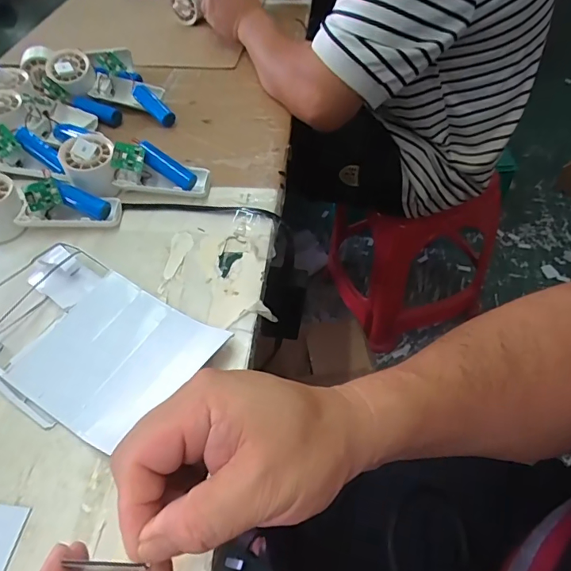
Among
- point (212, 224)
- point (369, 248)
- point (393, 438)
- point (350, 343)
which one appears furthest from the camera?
point (369, 248)

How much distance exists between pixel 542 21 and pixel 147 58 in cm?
96.4

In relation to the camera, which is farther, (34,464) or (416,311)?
(416,311)

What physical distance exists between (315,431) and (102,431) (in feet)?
0.65

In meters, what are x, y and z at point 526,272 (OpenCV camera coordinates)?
(0.690, -0.037, 1.314)

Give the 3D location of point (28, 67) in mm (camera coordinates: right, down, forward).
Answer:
(-365, -310, 652)

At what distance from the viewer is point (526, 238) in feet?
4.57

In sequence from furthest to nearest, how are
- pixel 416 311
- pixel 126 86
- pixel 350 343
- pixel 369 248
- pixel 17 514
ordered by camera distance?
pixel 369 248
pixel 416 311
pixel 350 343
pixel 126 86
pixel 17 514

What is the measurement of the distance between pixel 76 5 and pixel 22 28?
0.602 feet

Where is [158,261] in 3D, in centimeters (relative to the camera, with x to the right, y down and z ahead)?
(-12.8, -2.4, 46.2)

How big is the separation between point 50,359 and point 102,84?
42.5 cm

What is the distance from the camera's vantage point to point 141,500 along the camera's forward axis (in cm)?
20.4

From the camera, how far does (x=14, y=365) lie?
0.38 meters

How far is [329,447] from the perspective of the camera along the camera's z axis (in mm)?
219

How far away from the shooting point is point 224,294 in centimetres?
43.4

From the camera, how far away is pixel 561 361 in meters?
0.29

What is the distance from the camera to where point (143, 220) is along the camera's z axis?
1.644ft

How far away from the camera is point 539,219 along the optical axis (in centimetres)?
143.9

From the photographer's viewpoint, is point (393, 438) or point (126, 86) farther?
point (126, 86)

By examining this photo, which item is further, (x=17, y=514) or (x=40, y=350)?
(x=40, y=350)

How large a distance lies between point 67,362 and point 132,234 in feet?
0.52

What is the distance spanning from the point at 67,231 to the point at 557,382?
46.9 centimetres

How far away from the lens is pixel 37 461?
0.34 m
